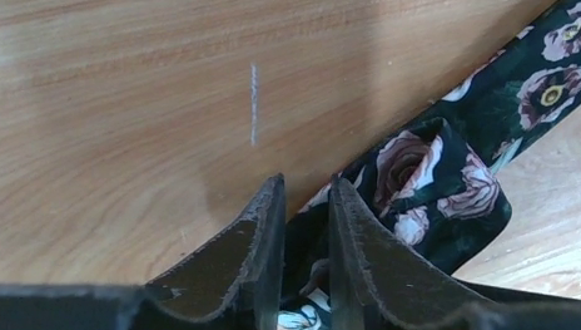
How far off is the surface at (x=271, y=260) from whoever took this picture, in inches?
Somewhere near 3.8 in.
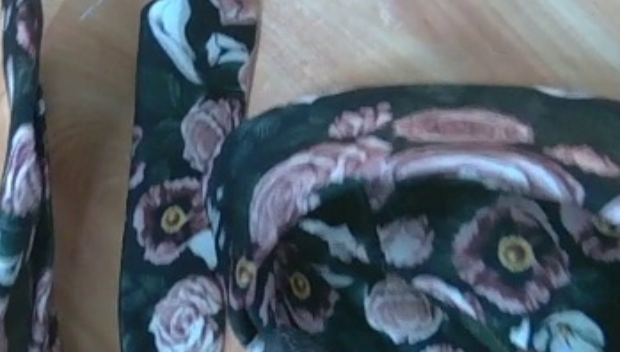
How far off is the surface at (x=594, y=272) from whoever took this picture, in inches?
Somewhere near 6.7 in.
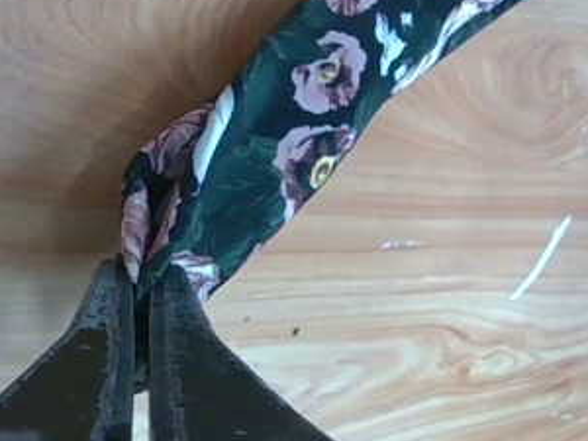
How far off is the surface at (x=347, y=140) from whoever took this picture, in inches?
Somewhere near 7.0 in.
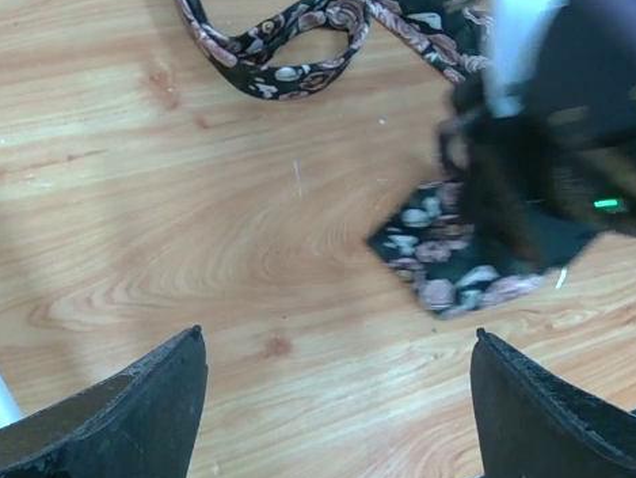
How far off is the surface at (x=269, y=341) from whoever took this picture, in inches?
Somewhere near 13.5 in.
